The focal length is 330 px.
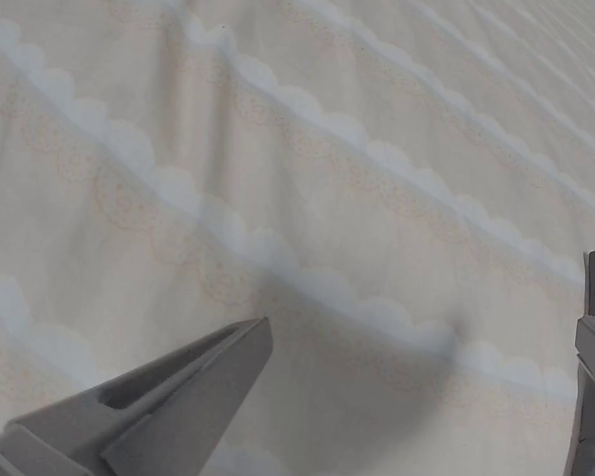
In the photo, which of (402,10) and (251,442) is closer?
(251,442)

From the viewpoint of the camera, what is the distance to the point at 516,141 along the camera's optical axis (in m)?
0.20

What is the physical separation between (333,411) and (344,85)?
0.16 meters

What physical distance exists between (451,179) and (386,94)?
0.07 m

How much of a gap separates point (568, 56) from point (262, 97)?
0.38 metres

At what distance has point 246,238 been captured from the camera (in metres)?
0.14

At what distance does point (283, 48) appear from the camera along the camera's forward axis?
0.17 metres

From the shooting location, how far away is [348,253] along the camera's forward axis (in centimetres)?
15.3

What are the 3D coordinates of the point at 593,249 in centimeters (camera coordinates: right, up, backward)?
(21.4, -2.0, -18.6)

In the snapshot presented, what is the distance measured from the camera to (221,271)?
139 millimetres

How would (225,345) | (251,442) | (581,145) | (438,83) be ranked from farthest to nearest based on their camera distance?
(581,145) > (438,83) > (251,442) > (225,345)

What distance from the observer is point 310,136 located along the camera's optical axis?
0.17m

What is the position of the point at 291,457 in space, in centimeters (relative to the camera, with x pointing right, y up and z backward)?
(-0.7, -8.4, -12.5)

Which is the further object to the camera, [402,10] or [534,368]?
[402,10]

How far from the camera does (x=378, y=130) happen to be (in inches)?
6.87

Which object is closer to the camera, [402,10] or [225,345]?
[225,345]

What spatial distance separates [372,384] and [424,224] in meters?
0.08

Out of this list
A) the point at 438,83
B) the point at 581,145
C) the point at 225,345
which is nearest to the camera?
the point at 225,345

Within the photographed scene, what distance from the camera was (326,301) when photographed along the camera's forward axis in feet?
0.48

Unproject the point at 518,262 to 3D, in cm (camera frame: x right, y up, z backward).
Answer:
(12.7, -2.0, -17.0)

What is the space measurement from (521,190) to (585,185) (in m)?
0.09

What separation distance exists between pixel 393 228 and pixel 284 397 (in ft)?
0.29

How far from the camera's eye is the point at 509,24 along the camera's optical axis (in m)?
0.25
